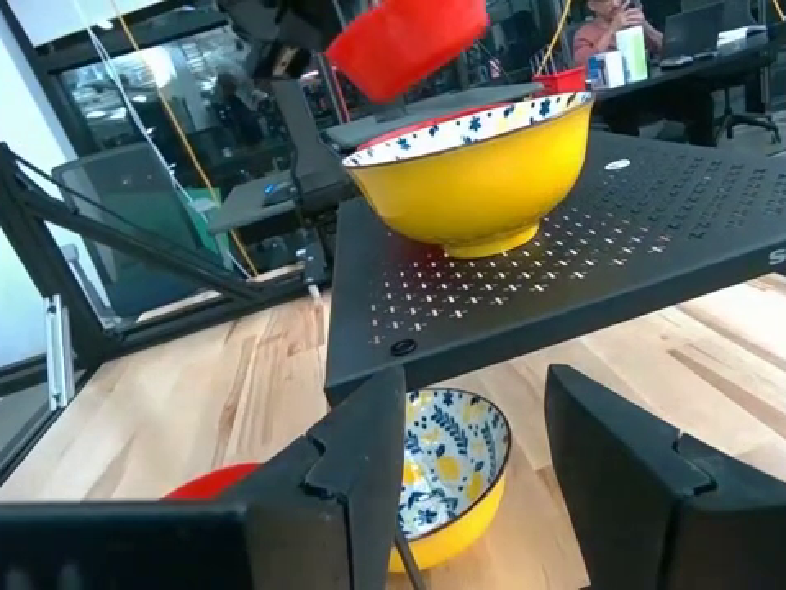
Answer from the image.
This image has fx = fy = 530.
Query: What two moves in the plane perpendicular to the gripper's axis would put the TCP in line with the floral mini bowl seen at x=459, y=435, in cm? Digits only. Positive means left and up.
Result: -1.1, -14.0
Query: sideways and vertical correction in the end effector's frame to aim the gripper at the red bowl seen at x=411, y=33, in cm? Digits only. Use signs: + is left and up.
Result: 1.9, 9.4
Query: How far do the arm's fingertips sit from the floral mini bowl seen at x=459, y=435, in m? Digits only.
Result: 0.231
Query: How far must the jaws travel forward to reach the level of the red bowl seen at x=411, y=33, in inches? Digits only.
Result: 11.3
